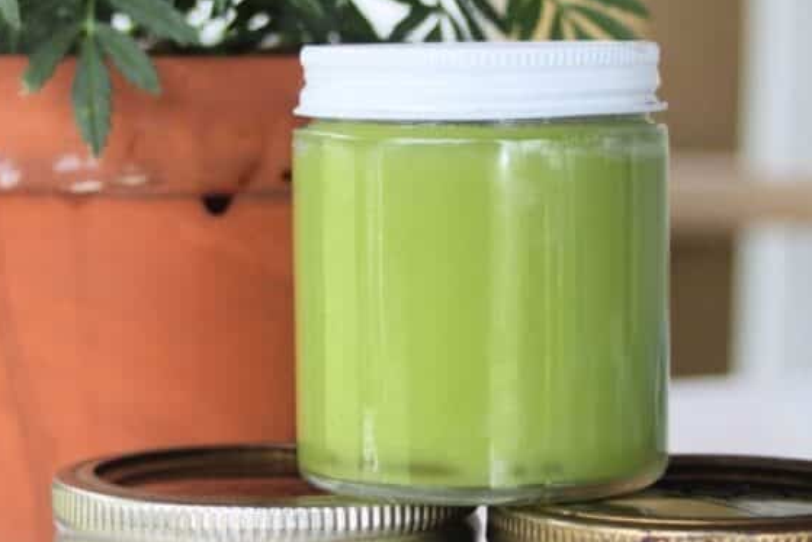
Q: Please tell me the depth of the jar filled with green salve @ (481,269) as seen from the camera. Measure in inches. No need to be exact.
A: 20 in
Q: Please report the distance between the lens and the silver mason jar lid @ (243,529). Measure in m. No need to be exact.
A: 0.51 m
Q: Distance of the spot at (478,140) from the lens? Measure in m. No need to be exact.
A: 0.51 m
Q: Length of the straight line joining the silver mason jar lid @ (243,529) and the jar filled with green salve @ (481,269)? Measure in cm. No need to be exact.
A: 6 cm
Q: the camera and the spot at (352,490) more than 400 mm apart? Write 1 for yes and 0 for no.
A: 1
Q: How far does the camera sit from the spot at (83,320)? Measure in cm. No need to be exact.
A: 61 cm
